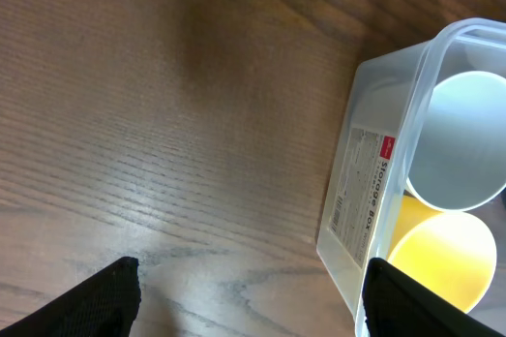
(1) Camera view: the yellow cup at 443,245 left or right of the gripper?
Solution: The answer is right.
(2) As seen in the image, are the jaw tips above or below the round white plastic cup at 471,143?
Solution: The jaw tips appear below the round white plastic cup at 471,143 in the image.
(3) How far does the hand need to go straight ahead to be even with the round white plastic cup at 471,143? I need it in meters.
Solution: About 0.115 m along the axis.
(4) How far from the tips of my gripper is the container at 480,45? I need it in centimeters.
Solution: approx 15.8 cm
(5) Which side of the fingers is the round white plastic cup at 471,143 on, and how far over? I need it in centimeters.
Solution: That's 14.5 cm to the right.
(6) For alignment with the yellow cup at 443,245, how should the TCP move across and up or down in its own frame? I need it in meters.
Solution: Go 0.126 m to the right and 0.063 m down.
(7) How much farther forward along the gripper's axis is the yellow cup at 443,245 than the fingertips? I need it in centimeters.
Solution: About 8.5 cm along the axis.
